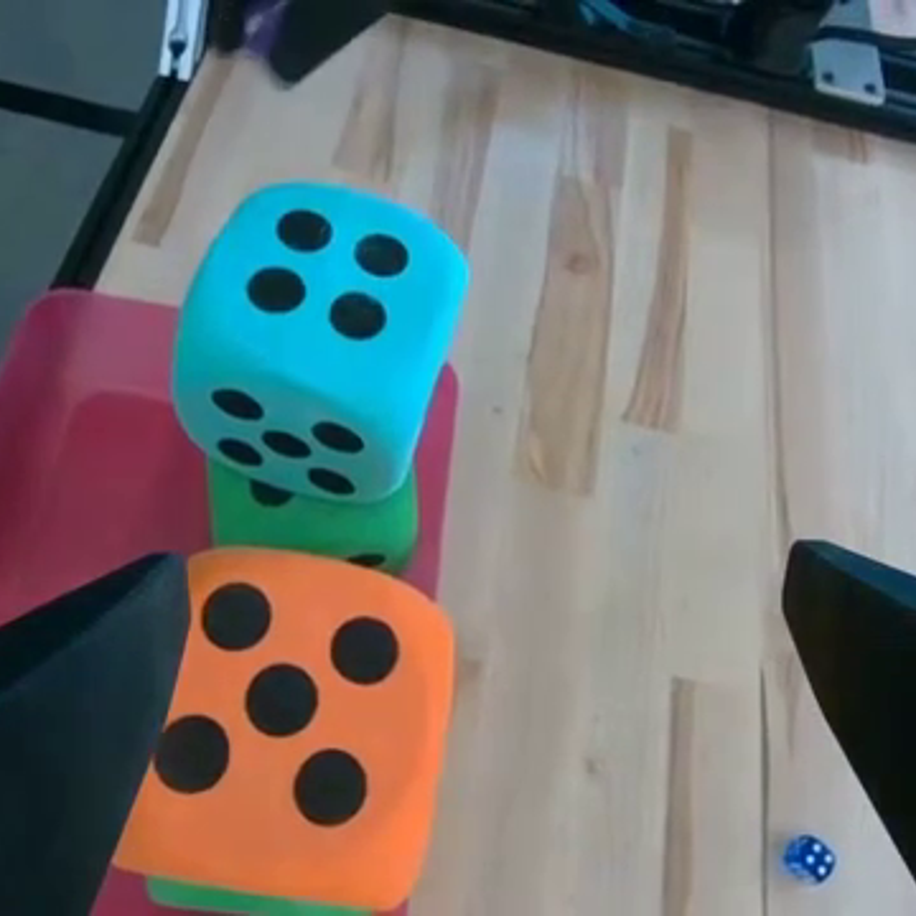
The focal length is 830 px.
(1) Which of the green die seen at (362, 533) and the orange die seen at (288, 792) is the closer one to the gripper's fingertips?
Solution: the orange die
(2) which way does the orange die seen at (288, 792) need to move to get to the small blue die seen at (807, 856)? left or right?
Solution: right
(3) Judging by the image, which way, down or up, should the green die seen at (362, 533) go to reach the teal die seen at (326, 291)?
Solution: up
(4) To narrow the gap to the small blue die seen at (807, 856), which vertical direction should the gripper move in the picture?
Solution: down
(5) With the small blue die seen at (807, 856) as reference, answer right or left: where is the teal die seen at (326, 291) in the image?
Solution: left
